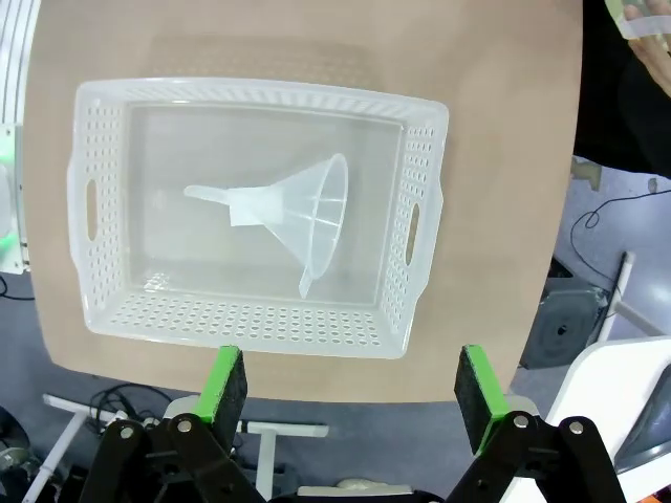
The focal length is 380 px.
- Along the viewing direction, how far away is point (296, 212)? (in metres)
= 0.349
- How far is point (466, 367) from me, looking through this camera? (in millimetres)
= 125
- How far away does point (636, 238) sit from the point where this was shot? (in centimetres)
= 141.4
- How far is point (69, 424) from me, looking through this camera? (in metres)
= 1.249
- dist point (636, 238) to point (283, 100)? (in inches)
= 73.2
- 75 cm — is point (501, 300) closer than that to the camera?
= yes
